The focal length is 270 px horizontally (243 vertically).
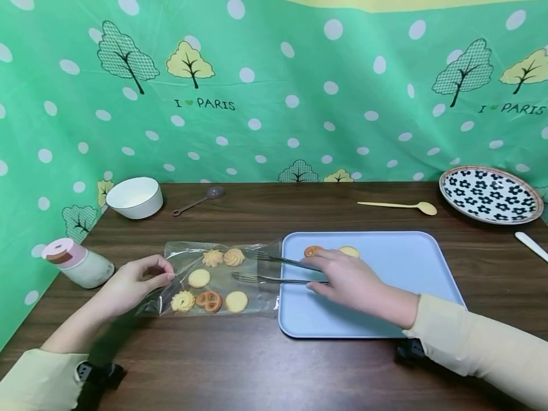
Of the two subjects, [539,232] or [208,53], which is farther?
[539,232]

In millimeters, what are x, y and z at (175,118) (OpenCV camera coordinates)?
(-197, -195, 559)

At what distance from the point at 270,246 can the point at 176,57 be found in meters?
0.404

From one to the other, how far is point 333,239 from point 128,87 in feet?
1.660

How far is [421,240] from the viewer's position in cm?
50.4

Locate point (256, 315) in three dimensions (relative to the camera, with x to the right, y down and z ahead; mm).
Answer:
(-29, 207, 452)

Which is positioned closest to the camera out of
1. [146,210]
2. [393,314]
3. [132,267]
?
[393,314]

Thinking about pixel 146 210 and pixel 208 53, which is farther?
pixel 146 210

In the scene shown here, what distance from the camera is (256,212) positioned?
62.4 centimetres

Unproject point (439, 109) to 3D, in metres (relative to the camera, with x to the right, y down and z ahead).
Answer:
(0.328, -0.211, 0.503)

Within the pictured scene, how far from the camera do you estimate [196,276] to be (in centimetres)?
51.9

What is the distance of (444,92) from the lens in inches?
18.81

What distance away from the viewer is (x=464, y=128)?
544mm

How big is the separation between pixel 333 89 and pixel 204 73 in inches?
8.91

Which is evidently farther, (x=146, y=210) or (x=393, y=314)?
(x=146, y=210)

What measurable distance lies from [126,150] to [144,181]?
0.098m

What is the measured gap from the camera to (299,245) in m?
0.532

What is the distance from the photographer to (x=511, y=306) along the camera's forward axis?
414 millimetres

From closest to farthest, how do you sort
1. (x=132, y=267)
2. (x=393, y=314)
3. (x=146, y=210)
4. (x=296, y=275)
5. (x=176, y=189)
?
(x=393, y=314) < (x=132, y=267) < (x=296, y=275) < (x=146, y=210) < (x=176, y=189)

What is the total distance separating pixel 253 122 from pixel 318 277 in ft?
1.194

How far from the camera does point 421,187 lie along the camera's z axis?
0.641 metres

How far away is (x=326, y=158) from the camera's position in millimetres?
625

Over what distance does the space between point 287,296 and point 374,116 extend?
39.6cm
